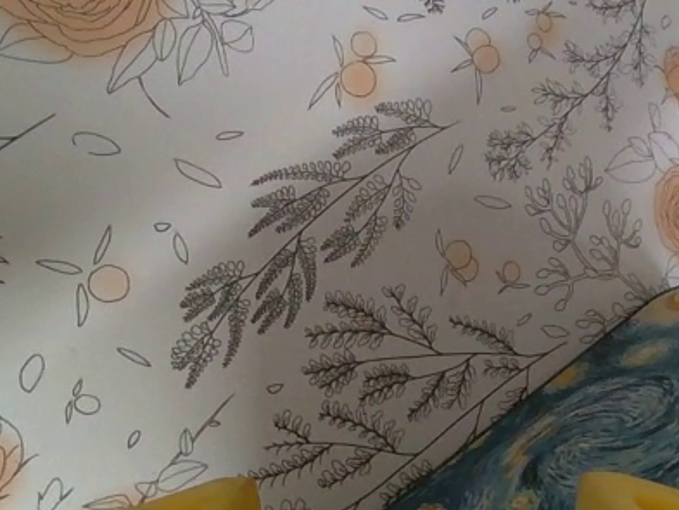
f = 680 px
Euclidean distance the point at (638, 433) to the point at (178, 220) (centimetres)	12.6
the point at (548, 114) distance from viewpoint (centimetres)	22.5
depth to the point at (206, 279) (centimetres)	17.6
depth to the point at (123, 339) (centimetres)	16.7
